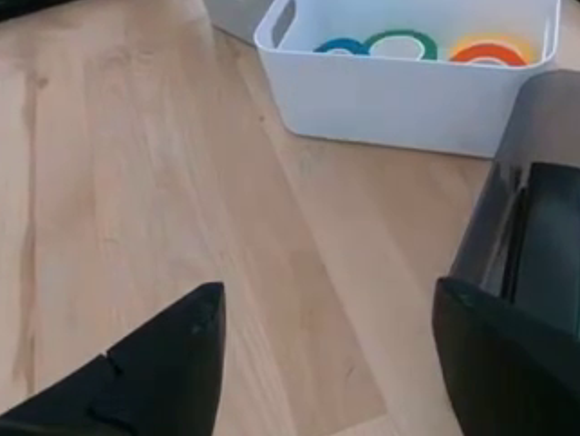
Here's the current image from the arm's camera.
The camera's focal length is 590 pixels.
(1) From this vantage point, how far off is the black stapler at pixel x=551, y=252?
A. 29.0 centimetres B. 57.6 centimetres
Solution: A.
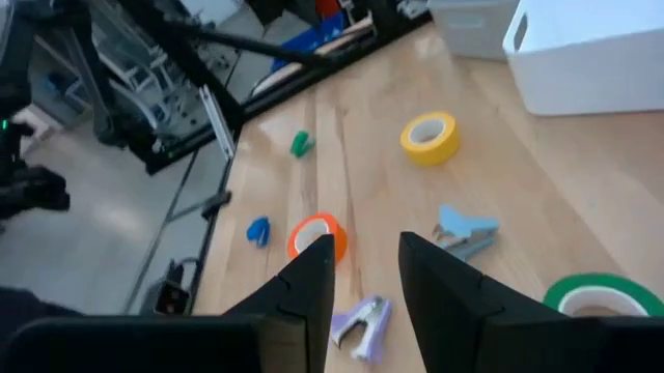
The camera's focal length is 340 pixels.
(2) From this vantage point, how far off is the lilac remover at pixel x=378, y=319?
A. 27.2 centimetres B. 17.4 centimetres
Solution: A.
